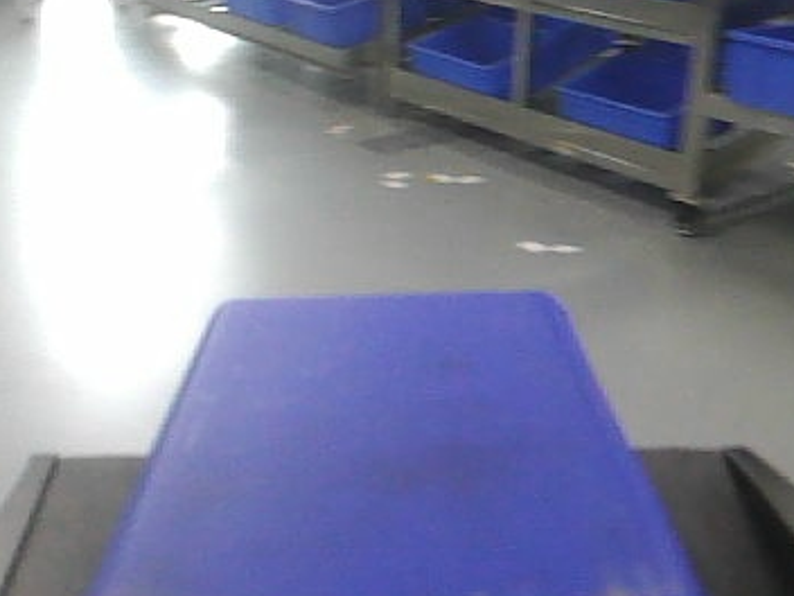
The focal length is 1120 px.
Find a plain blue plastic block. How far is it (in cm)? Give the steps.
Position in the image: (398, 576)
Edges: (111, 547), (680, 547)
Apparent size = 680 − 111 = 569 px
Physical size ≈ 4.0 cm
Distance = focal length × physical size / apparent size = 1120 × 4.0 / 569 = 7.9 cm
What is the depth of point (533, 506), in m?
0.084
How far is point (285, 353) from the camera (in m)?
0.109
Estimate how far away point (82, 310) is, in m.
2.331
